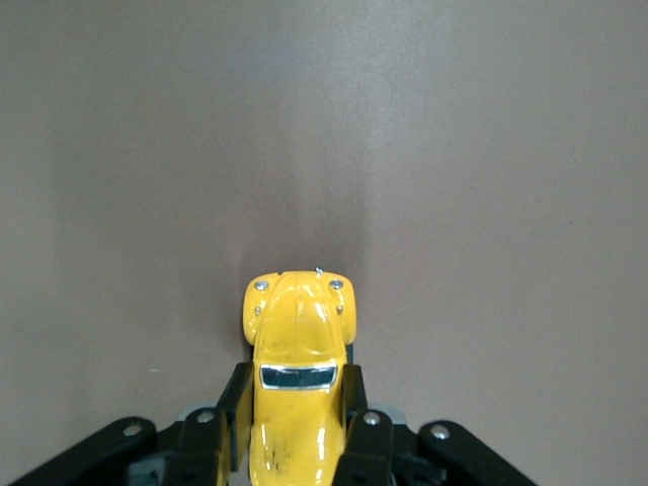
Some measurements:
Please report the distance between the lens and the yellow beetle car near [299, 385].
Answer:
14.5 cm
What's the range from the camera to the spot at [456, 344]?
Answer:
18.4 cm
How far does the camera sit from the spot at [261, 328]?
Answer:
15.3 cm
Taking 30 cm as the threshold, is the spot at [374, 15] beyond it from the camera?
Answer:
No
